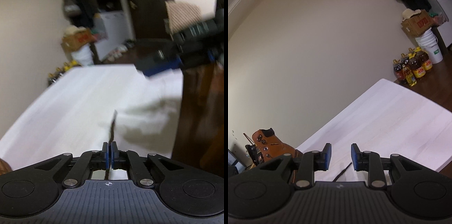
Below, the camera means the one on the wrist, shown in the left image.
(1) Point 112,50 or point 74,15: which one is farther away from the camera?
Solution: point 112,50
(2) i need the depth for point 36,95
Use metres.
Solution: 1.54 meters
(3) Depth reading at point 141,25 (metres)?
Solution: 2.53 meters
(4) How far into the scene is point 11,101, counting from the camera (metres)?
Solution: 1.21 meters
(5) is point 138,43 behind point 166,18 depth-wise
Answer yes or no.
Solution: yes
